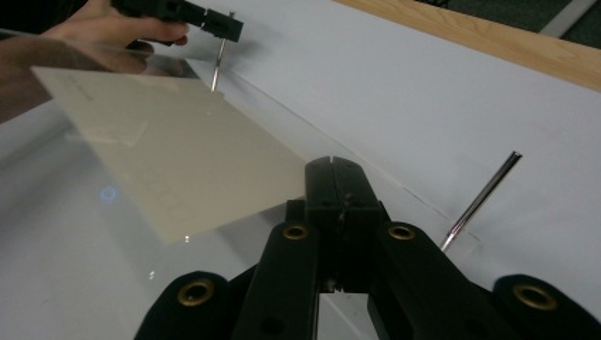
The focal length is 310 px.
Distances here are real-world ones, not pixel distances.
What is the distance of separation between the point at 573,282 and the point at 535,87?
0.575 feet

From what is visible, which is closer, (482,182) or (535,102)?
(482,182)

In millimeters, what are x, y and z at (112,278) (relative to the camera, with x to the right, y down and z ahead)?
(-153, 89, 250)

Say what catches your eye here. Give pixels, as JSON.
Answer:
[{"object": "matte cream sheet", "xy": [170, 152]}]

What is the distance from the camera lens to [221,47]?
36.6 cm

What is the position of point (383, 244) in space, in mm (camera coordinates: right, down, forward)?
(19, 17, 69)

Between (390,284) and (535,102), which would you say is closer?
(390,284)

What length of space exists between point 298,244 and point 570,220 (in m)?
0.234

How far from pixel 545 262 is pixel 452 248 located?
55 millimetres

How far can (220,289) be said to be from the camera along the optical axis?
0.059 metres

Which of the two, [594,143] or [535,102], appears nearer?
[594,143]

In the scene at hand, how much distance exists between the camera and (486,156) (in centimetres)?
24.8

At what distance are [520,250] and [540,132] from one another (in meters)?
0.108

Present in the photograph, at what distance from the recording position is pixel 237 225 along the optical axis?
0.838 ft

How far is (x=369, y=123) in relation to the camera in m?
0.290

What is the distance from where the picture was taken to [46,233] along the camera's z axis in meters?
0.289

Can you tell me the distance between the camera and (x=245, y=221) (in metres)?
0.256

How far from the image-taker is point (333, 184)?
0.093 m
